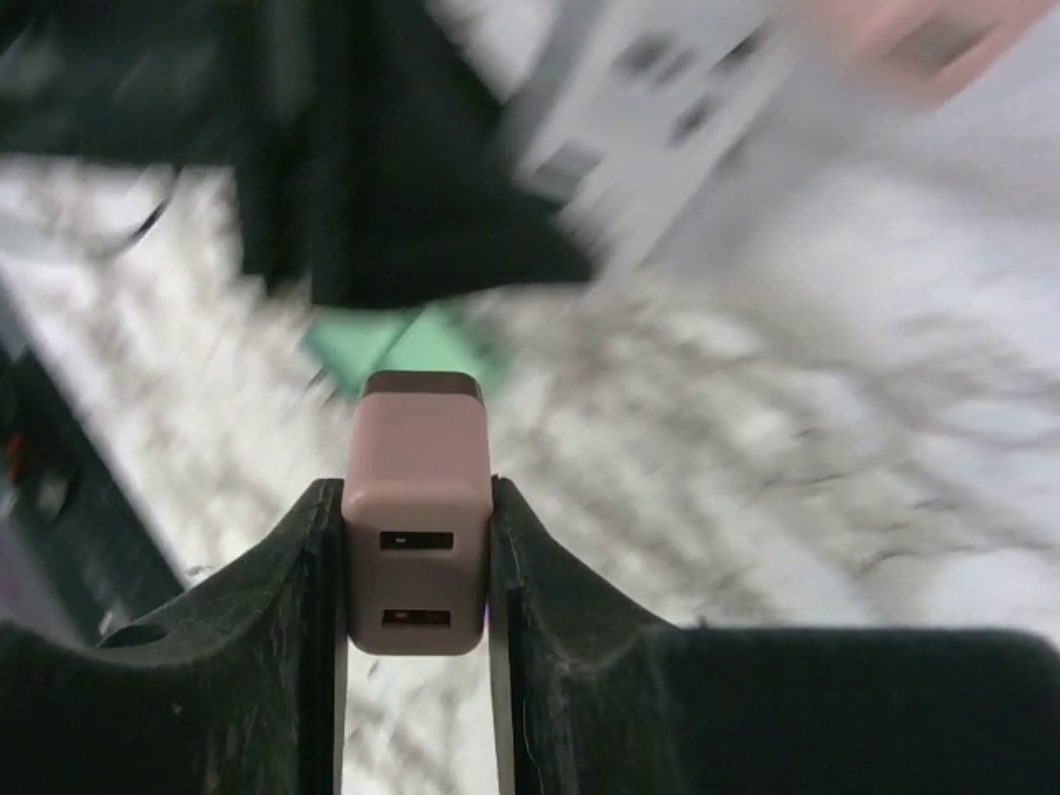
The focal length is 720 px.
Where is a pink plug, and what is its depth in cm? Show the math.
Pixel: (414, 449)
Edge pixels: (417, 371), (417, 655)
Apparent size = 655 - 371 = 284 px
Real size ~ 5.5 cm
Distance = focal length * real size / apparent size = 720 * 5.5 / 284 = 13.9 cm
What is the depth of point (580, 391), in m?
0.287
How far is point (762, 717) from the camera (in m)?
0.031
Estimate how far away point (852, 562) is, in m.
0.240
